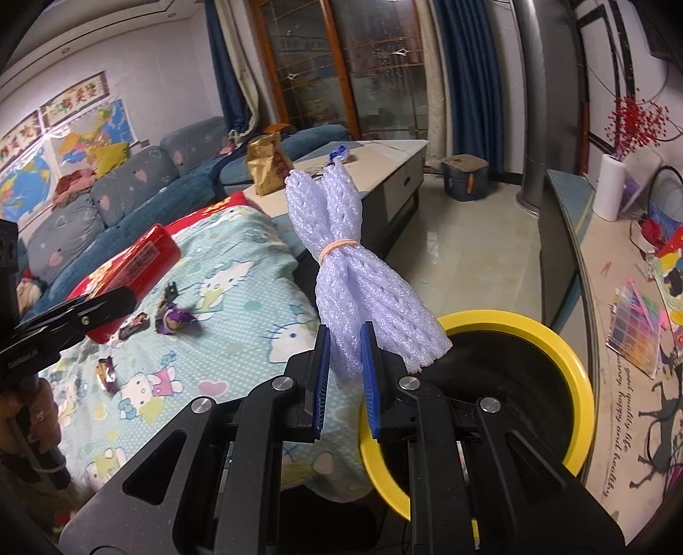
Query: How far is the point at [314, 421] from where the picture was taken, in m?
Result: 0.066 m
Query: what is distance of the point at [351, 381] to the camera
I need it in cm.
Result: 11.8 cm
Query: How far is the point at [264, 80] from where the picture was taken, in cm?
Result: 214.6 cm
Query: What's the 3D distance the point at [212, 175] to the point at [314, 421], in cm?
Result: 240.3 cm
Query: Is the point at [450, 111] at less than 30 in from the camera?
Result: nope
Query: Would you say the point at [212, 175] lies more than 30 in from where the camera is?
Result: yep
